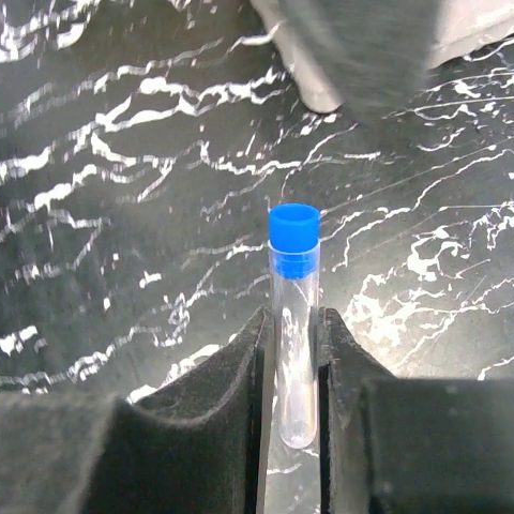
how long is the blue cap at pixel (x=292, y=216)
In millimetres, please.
close to 19 millimetres
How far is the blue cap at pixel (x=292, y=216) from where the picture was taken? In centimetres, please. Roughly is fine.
Approximately 12 centimetres.
